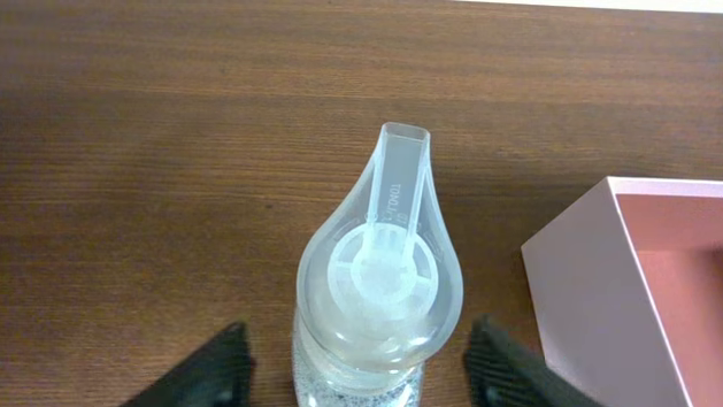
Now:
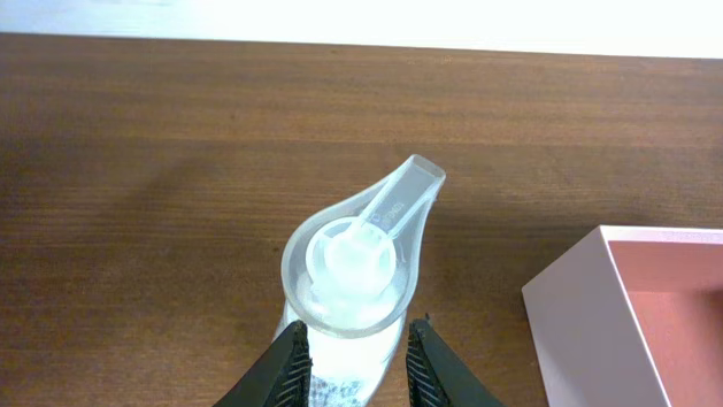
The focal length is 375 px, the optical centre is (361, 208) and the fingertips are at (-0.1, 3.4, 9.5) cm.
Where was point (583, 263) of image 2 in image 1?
[589, 219]
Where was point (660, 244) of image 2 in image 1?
[669, 198]
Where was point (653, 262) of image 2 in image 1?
[660, 219]
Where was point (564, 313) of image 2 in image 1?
[566, 270]
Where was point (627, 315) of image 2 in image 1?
[635, 276]
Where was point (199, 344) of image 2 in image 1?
[191, 300]
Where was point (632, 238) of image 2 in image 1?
[641, 191]
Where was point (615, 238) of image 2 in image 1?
[623, 191]
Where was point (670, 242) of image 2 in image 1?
[680, 195]
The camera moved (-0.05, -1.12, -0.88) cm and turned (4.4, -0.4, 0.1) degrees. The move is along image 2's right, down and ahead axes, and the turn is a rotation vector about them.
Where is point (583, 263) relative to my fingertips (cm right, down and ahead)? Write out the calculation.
In image 1: (589, 219)
Lens distortion: small, but there's too little parallax to triangulate reliably
Depth by eye: about 20.4 cm
Right of the camera: about 12.2 cm
Down from the camera: about 3.1 cm
Offset = (right, down, depth) - fingertips = (12.2, 3.1, 20.4) - (-0.1, 3.4, 9.5) = (12.3, -0.3, 10.9) cm
Between the fingers? no
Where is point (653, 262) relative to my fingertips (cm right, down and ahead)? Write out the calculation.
In image 1: (660, 219)
Lens distortion: small, but there's too little parallax to triangulate reliably
Depth by eye: about 22.5 cm
Right of the camera: about 17.8 cm
Down from the camera: about 3.3 cm
Offset = (right, down, depth) - fingertips = (17.8, 3.3, 22.5) - (-0.1, 3.4, 9.5) = (17.9, -0.1, 13.0) cm
Between the fingers? no
